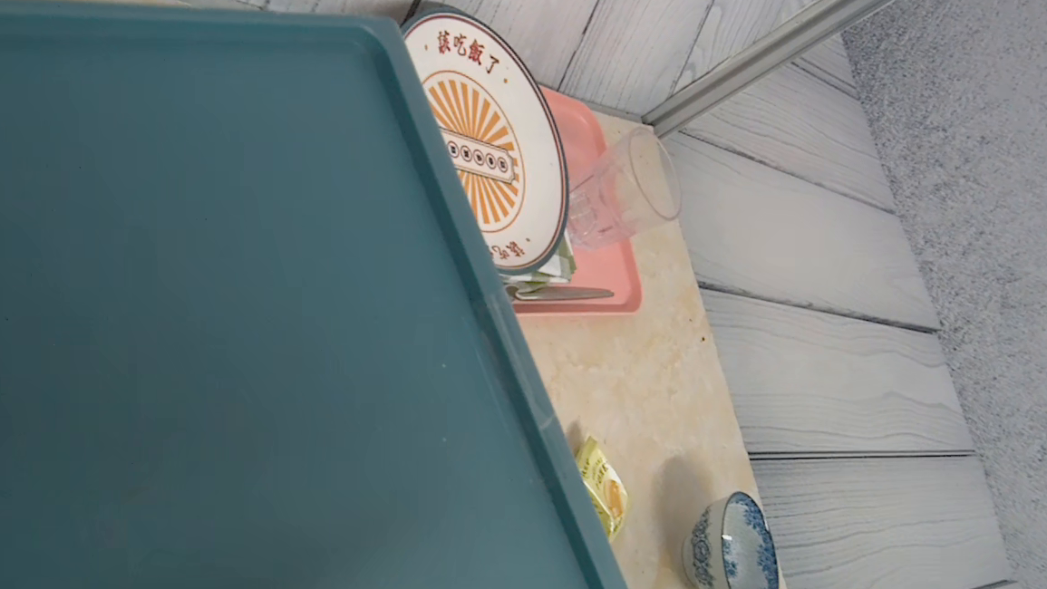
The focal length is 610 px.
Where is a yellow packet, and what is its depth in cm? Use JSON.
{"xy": [614, 494], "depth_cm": 52.5}
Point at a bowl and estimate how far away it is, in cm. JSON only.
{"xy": [729, 562], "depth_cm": 59.8}
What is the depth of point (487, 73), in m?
0.506
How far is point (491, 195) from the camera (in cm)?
49.7
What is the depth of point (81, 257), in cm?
11.1
